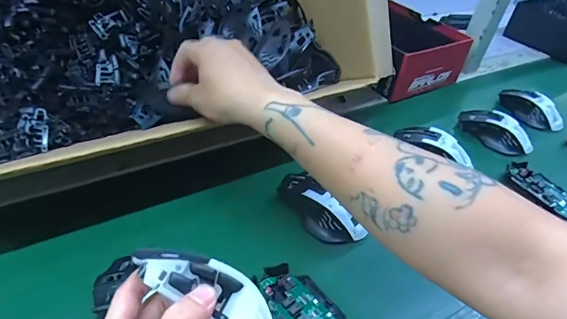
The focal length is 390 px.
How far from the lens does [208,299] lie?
0.791 feet

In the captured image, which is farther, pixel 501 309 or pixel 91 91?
pixel 91 91

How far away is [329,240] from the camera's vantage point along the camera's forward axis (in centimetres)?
43.6

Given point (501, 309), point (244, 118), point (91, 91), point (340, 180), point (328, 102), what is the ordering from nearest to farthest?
point (501, 309), point (340, 180), point (244, 118), point (91, 91), point (328, 102)

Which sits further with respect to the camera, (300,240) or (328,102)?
(328,102)

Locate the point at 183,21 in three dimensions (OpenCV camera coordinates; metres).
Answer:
(-0.121, -0.166, 0.475)

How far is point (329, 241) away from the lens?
1.427 feet

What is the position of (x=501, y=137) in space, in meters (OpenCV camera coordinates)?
(0.338, -0.035, 0.611)

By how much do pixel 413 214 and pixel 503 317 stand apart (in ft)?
0.28

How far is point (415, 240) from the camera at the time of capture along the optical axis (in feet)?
0.92

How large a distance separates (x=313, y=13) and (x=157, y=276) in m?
0.46

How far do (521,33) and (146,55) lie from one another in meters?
0.94

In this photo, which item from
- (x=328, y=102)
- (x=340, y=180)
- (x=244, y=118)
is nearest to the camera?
(x=340, y=180)

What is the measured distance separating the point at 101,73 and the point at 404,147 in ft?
1.16

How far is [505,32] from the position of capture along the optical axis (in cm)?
101.9

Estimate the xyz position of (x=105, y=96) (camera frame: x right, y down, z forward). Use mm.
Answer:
(-203, -71, 448)

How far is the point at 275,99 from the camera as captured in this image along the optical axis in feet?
1.10

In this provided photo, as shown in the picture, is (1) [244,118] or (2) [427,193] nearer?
(2) [427,193]

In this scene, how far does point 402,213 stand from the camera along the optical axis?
0.914ft

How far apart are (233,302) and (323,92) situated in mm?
331

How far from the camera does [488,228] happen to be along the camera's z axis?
10.00 inches

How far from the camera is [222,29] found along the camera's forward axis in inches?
19.35

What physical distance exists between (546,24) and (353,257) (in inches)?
34.32
